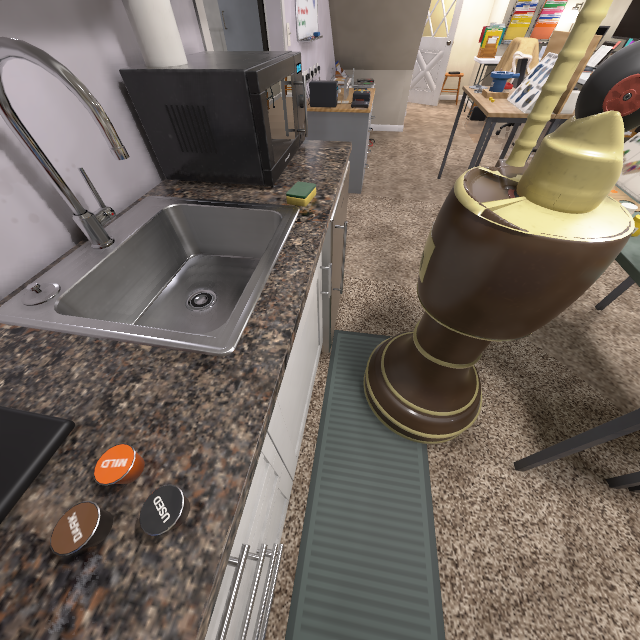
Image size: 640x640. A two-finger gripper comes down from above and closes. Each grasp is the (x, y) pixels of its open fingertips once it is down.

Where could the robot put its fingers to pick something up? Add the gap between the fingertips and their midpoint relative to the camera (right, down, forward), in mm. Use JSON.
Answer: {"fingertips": [[157, 548], [186, 478]], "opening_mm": 66, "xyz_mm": [-169, 219, 300]}

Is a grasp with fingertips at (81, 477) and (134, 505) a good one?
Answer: No

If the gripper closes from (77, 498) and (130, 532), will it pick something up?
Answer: Yes

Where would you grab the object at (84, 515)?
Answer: [[70, 563], [121, 506]]

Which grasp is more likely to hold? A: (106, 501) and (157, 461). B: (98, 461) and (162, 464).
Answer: B

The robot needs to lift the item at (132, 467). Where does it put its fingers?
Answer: [[107, 494], [136, 443]]

